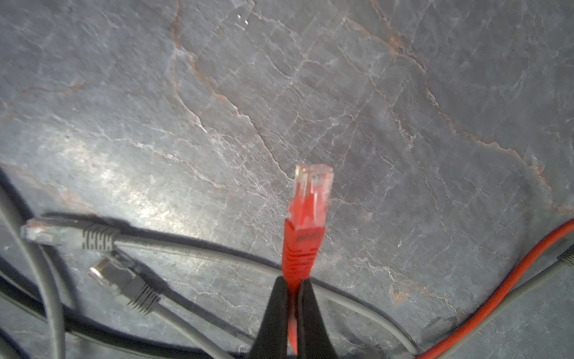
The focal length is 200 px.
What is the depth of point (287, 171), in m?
0.131
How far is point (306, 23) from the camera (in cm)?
11.3
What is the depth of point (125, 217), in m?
0.123
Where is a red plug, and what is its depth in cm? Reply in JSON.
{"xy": [308, 241], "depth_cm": 7.5}
